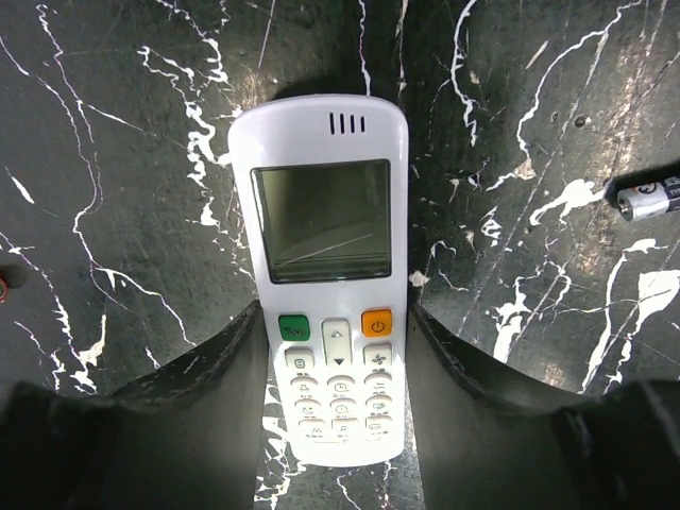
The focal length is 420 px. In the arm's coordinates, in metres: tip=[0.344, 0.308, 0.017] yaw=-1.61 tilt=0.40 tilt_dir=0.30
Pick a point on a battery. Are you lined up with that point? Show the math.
Battery: pixel (655, 199)
Where the gripper would land: (339, 313)
Offset right in the image ≈ 0.090 m
Offset up in the image ≈ 0.048 m
Image right, in the arm's axes = (cos(yaw), sin(yaw)) = (cos(-1.61), sin(-1.61)) = (-0.039, -0.999)
Image up, in the arm's axes = (-sin(yaw), cos(yaw)) = (0.999, -0.039)
Move = offset right × image right + offset up × image up = 0.090 × (-0.039, -0.999) + 0.048 × (0.999, -0.039) = (0.044, -0.092) m
New position = tip + move = (0.344, 0.308) + (0.044, -0.092) = (0.388, 0.216) m
Distance to move = √(0.044² + (-0.092)²) = 0.102 m
Lined up (within 0.02 m)? 0.102 ≥ 0.02, so no
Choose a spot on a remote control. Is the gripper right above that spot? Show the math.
Remote control: pixel (320, 162)
Where the gripper would land: (339, 313)
Offset right in the image ≈ -0.001 m
Offset up in the image ≈ 0.059 m
Image right, in the arm's axes = (cos(yaw), sin(yaw)) = (cos(-1.61), sin(-1.61)) = (-0.039, -0.999)
Image up, in the arm's axes = (-sin(yaw), cos(yaw)) = (0.999, -0.039)
Move = offset right × image right + offset up × image up = -0.001 × (-0.039, -0.999) + 0.059 × (0.999, -0.039) = (0.059, -0.001) m
New position = tip + move = (0.344, 0.308) + (0.059, -0.001) = (0.403, 0.307) m
Distance to move = √(0.059² + (-0.001)²) = 0.059 m
Lined up (within 0.02 m)? 0.059 ≥ 0.02, so no
